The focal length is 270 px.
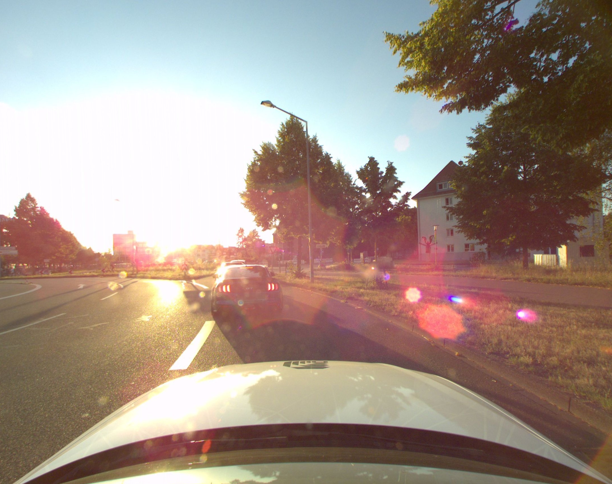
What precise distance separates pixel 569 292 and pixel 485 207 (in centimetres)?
825

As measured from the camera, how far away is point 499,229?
14.7m

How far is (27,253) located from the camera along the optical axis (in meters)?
48.3

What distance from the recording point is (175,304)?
30.2ft

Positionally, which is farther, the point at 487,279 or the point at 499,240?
the point at 499,240

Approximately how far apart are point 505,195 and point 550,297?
7090mm

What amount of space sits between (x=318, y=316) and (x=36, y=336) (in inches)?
237

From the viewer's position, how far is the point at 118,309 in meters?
8.24

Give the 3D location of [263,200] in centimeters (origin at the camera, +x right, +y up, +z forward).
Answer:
(-335, 317, 2164)

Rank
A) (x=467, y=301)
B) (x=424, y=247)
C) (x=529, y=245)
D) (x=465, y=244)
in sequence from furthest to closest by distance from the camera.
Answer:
(x=424, y=247), (x=465, y=244), (x=529, y=245), (x=467, y=301)

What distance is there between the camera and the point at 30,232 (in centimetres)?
4859

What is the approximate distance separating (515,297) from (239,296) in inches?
325

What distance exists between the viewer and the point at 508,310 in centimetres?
630

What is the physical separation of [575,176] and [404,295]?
975 cm

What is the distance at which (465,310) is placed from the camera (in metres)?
6.87

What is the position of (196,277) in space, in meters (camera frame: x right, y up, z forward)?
(-9.77, -3.20, 24.25)

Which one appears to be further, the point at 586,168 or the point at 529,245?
the point at 529,245

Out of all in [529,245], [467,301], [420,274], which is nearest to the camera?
[467,301]

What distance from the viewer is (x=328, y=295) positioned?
11115 mm

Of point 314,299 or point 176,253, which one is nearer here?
point 314,299

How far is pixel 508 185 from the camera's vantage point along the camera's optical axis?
13746 mm

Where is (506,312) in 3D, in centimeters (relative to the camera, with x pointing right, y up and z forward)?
(456, -159, 622)

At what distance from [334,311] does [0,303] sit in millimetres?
12377
